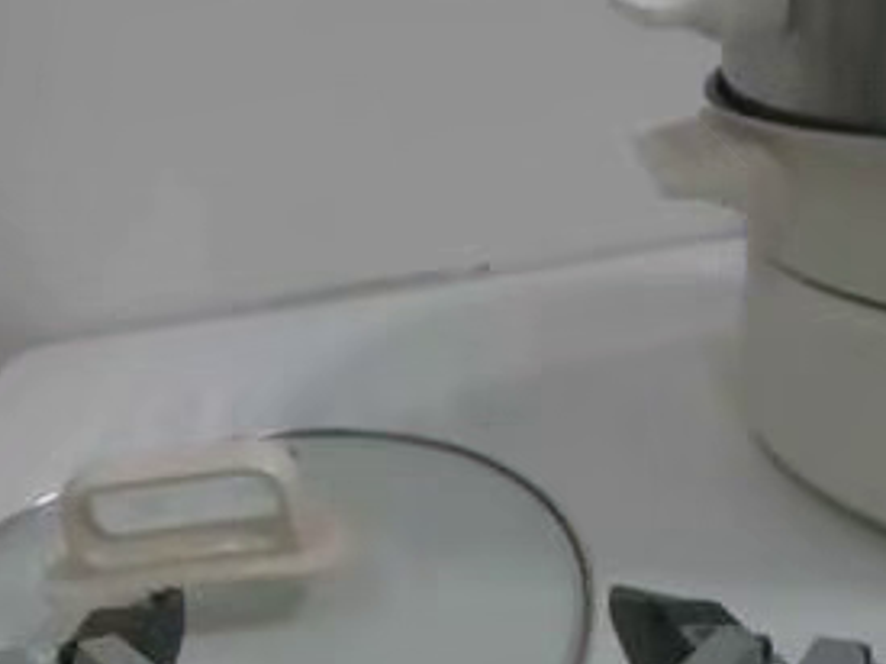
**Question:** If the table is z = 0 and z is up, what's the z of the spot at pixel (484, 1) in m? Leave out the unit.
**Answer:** 0.174

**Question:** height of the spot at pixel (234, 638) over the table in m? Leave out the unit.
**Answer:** 0.000

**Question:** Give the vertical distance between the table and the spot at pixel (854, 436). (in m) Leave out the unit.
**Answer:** 0.041

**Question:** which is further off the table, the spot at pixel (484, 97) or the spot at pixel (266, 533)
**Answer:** spot at pixel (484, 97)

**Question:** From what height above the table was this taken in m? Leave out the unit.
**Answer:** 0.232

